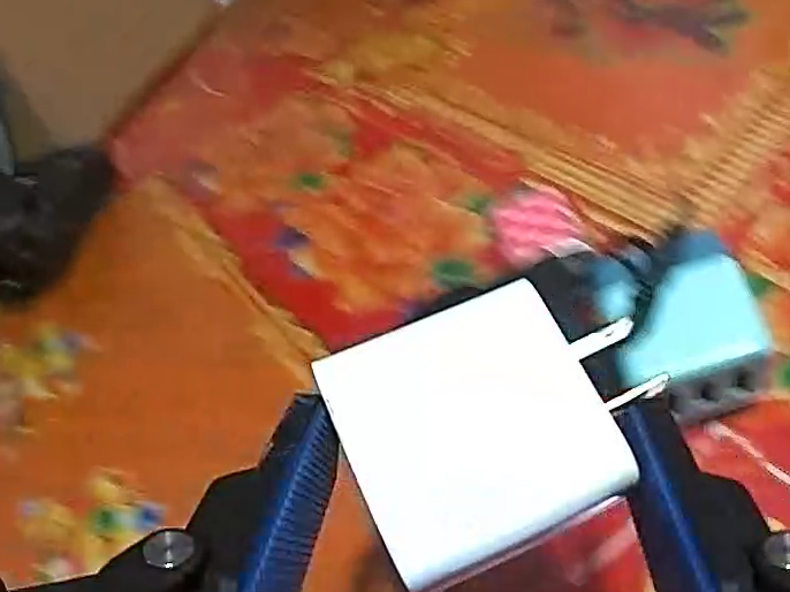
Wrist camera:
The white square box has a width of 4.0 centimetres.
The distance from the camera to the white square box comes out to 10.6 centimetres.
